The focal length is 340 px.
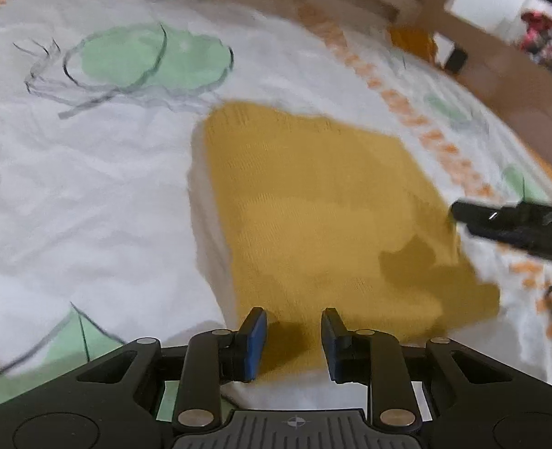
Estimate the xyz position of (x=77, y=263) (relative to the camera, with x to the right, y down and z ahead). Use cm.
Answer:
(-11.3, 2.1, 17.0)

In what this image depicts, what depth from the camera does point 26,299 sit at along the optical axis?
140 millimetres

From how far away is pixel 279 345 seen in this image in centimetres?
15.7

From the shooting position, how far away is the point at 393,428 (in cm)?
5.5

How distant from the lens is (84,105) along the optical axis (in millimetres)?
281

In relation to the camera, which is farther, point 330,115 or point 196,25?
point 196,25

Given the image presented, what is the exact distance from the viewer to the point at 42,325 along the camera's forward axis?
13.4 cm

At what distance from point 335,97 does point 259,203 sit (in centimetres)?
30.7

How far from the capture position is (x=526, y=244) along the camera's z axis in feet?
0.553

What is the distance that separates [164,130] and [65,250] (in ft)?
0.492

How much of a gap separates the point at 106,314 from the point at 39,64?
370 mm

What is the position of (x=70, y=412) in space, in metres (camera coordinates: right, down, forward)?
(-0.045, 0.039, 0.055)

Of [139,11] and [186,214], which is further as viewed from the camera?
[139,11]

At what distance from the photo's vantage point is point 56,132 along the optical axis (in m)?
0.243

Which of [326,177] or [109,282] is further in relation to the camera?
[326,177]

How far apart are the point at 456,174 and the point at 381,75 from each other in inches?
14.28

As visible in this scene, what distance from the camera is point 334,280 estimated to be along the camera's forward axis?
19.6cm

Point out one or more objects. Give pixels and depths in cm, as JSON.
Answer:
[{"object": "folded mustard-yellow knit garment", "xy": [322, 217], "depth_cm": 22.8}]
